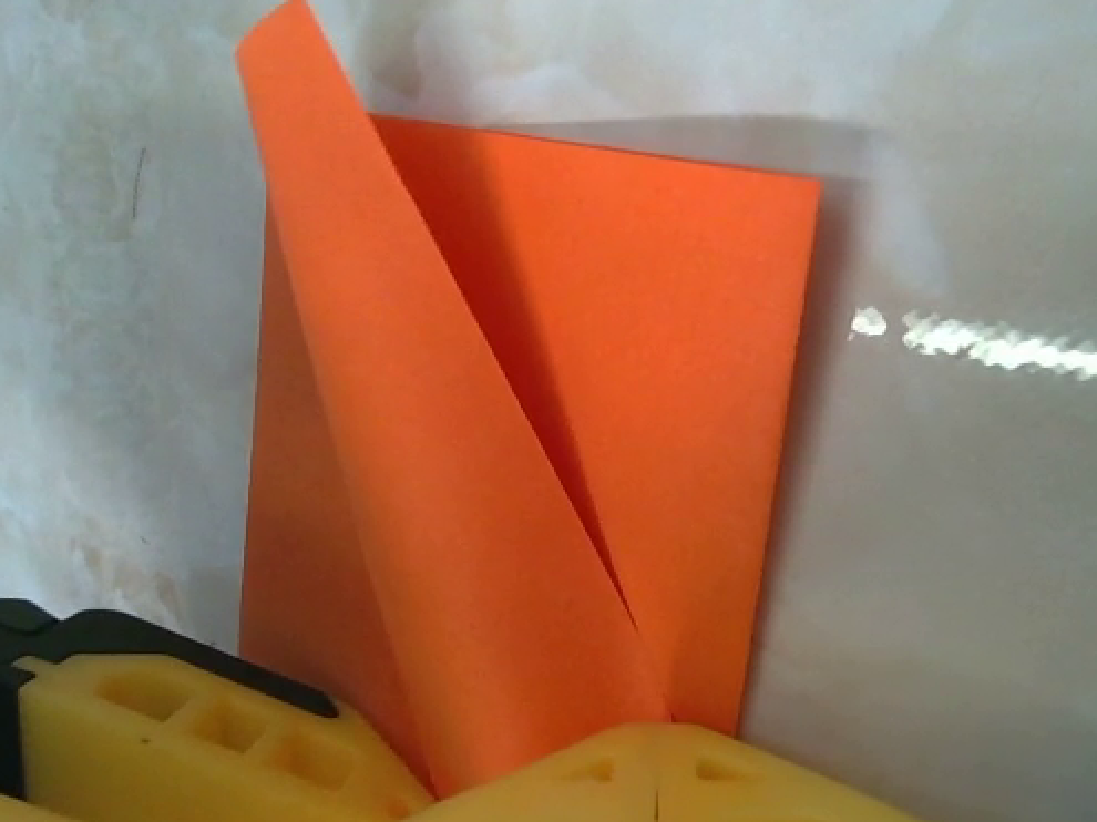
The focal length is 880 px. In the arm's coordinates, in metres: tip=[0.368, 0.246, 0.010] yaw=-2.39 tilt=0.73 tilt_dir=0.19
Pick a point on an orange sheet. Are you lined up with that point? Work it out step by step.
Orange sheet: at (526, 362)
Where the gripper would land if lowered straight down: (670, 763)
Offset right in the image ≈ -0.014 m
Offset up in the image ≈ 0.043 m
Image right, in the arm's axes = (cos(yaw), sin(yaw)) = (cos(-2.39), sin(-2.39)) = (-0.731, -0.683)
Image up, in the arm's axes = (-sin(yaw), cos(yaw)) = (0.683, -0.731)
Move = offset right · image right + offset up · image up = -0.014 · (-0.731, -0.683) + 0.043 · (0.683, -0.731) = (0.040, -0.022) m
Target = tip + move = (0.368, 0.246) + (0.040, -0.022) = (0.408, 0.224) m
Distance to move = √(0.040² + (-0.022)²) = 0.046 m
Lined up (within 0.02 m)? 0.046 ≥ 0.02, so no
